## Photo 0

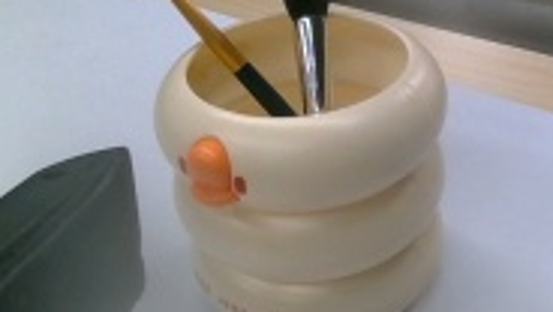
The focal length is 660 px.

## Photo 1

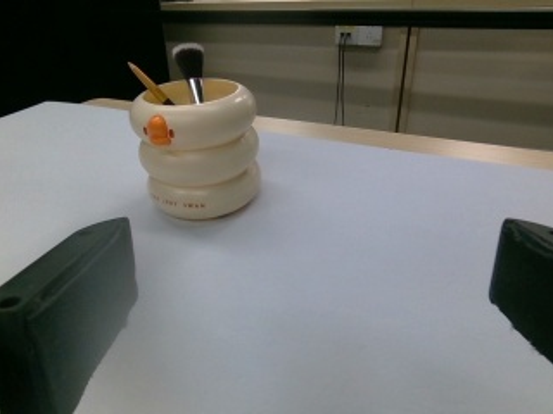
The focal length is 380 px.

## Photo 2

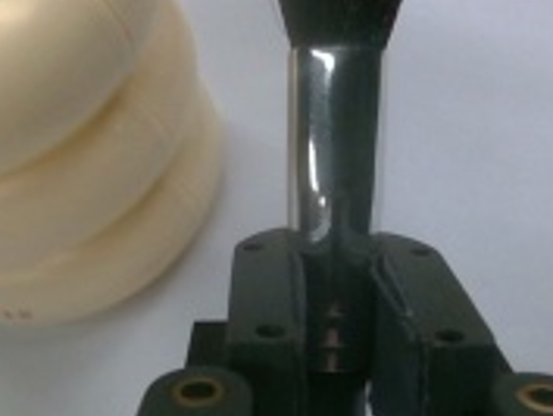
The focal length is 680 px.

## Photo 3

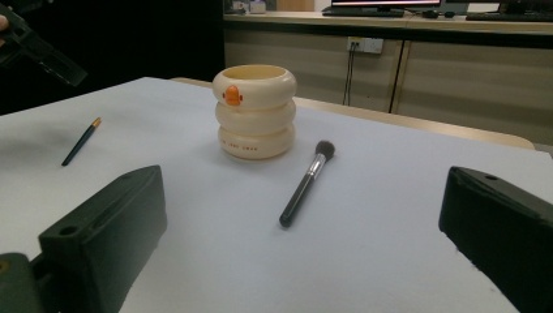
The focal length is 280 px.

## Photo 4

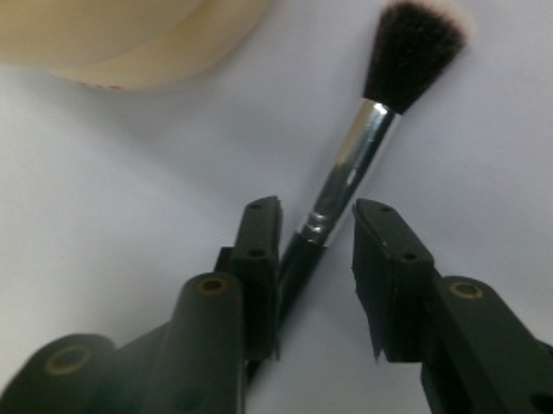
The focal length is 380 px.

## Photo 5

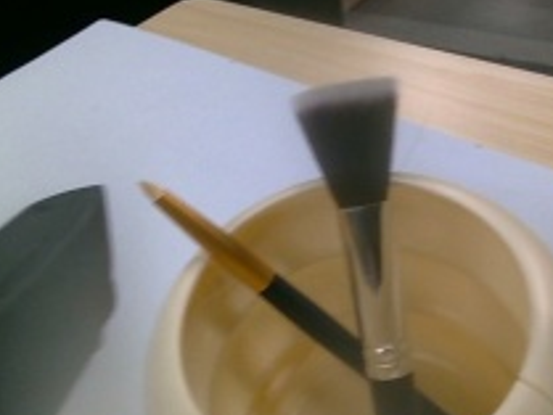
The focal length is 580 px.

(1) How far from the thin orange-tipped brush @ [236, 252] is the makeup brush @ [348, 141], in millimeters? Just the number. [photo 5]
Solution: 39
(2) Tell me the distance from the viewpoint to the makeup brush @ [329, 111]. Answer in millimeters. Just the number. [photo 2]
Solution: 78
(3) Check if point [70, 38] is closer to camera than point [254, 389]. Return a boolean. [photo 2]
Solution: False
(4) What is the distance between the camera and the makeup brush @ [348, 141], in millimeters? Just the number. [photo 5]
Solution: 137
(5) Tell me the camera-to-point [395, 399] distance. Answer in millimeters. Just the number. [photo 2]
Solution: 79
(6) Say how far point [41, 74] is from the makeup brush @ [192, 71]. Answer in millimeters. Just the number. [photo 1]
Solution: 883
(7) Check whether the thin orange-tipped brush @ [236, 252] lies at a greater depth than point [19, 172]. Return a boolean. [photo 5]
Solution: False
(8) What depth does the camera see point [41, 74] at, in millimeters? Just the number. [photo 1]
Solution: 981
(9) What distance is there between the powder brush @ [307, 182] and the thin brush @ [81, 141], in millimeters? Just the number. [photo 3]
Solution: 325
